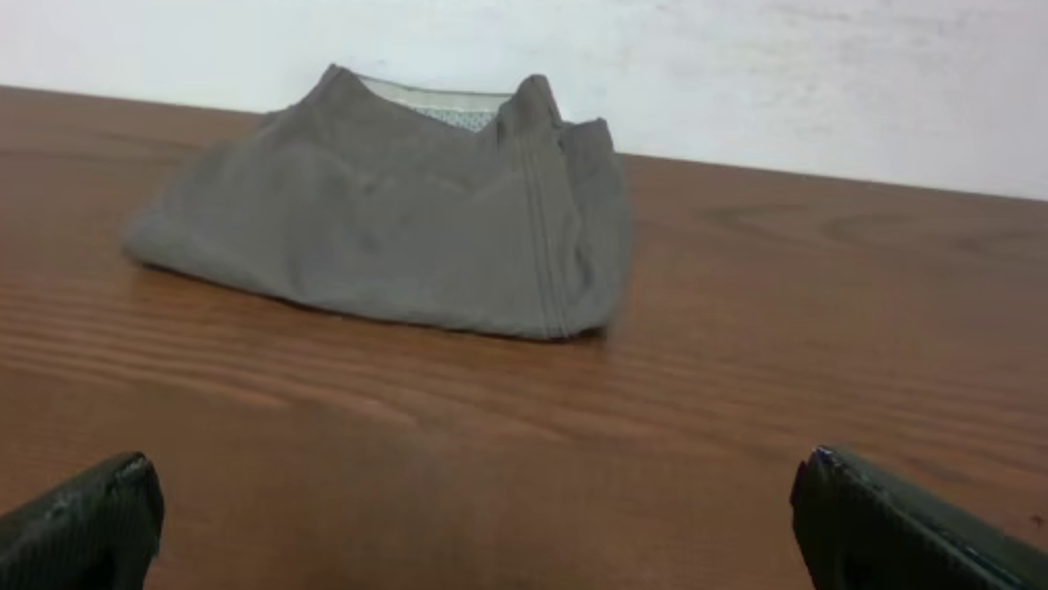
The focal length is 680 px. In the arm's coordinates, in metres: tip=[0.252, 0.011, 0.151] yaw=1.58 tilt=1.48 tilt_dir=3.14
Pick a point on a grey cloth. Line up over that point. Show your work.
Grey cloth: at (380, 214)
Going straight down, the gripper lands: below the image
Offset right in the image ≈ -0.049 m
Offset up in the image ≈ 0.325 m
Image right, in the arm's axes = (cos(yaw), sin(yaw)) = (cos(1.58), sin(1.58)) = (-0.009, 1.000)
Image up, in the arm's axes = (-sin(yaw), cos(yaw)) = (-1.000, -0.009)
Move = offset right * image right + offset up * image up = -0.049 * (-0.009, 1.000) + 0.325 * (-1.000, -0.009) = (-0.325, -0.052) m
Goal = tip + move = (0.252, 0.011) + (-0.325, -0.052) = (-0.073, -0.041) m
Distance to move = sqrt((-0.325)^2 + (-0.052)^2) = 0.329 m
Lined up to begin with (within 0.02 m)? 0.329 >= 0.02, so no
